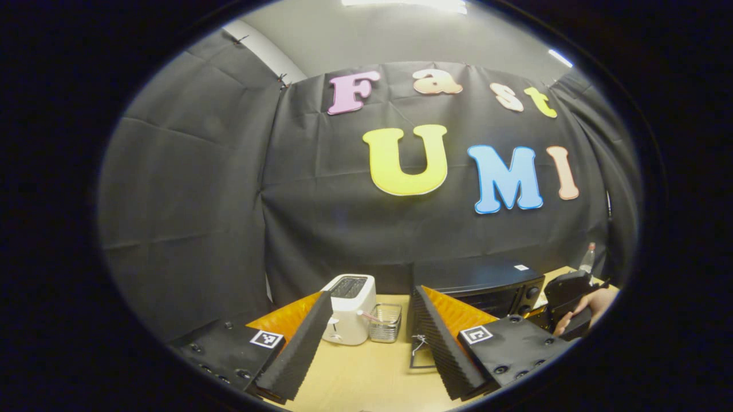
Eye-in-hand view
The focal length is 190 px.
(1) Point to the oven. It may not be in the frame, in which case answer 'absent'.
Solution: x=478, y=283
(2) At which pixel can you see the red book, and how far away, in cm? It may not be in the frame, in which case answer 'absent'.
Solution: absent
